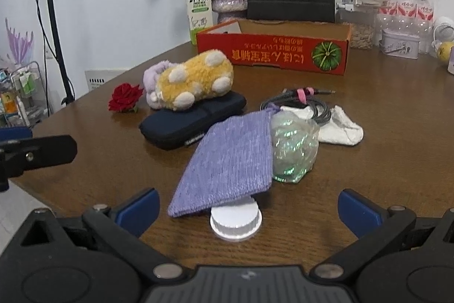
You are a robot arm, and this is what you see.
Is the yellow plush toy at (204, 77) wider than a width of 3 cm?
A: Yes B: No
A
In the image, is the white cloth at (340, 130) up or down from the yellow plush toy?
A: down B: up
A
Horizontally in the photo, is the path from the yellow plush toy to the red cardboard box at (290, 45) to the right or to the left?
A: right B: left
A
